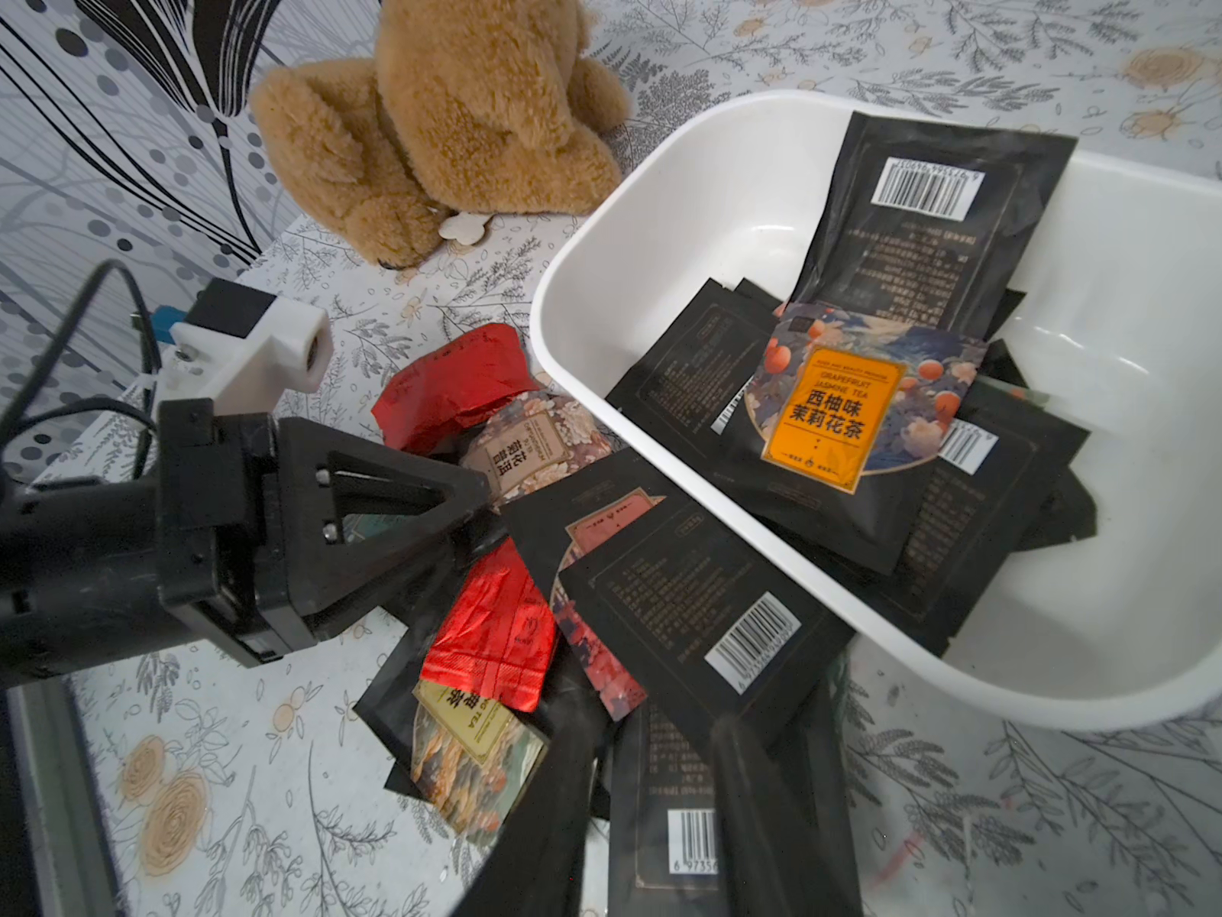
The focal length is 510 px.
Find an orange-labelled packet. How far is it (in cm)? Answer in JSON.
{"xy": [829, 421], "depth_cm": 19.3}
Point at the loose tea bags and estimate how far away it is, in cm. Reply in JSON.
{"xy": [703, 620], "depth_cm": 18.2}
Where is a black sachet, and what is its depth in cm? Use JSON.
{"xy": [674, 841], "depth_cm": 16.5}
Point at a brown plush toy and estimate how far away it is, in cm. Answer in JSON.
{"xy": [449, 119], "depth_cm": 30.2}
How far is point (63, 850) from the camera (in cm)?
25.1
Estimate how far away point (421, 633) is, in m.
0.237
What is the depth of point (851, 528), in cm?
18.0
